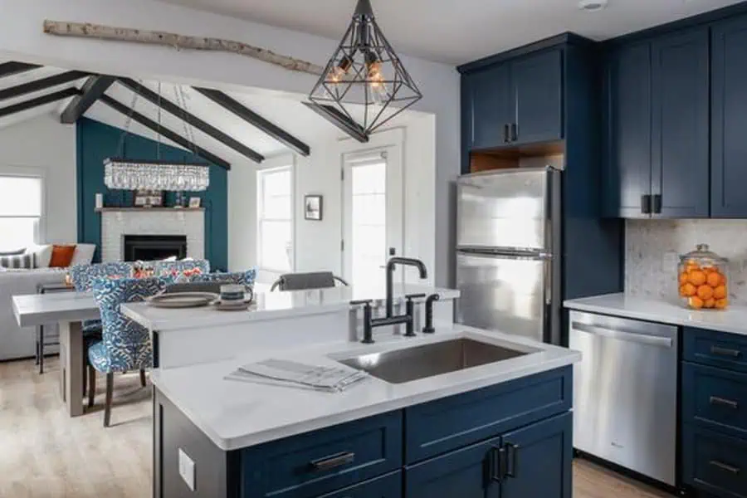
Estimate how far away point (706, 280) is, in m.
3.10
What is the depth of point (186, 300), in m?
2.21
